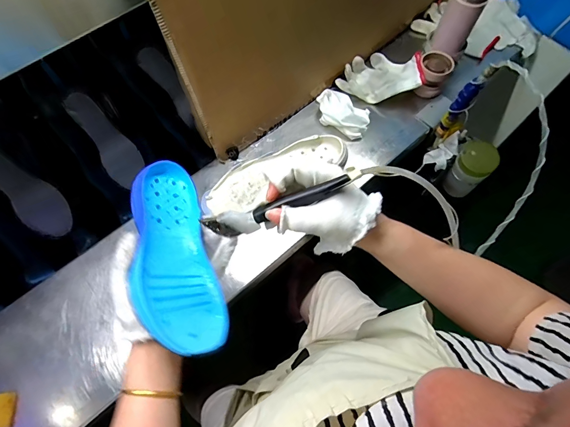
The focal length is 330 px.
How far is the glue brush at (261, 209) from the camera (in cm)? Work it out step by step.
Edges: (203, 225), (355, 178)
Physical size parallel to the image plane ≈ 15.6 cm
Size in the image = √((355 − 203)² + (225 − 178)²) = 159 px
Distance from the camera = focal length × physical size ÷ size in the image = 330 × 15.6 ÷ 159 = 32.4 cm
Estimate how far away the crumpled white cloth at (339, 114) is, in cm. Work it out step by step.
Edges: (316, 100), (367, 127)
Physical size parallel to the image plane ≈ 11.8 cm
Size in the image = √((367 − 316)² + (127 − 100)²) = 58 px
Distance from the camera = focal length × physical size ÷ size in the image = 330 × 11.8 ÷ 58 = 67.1 cm
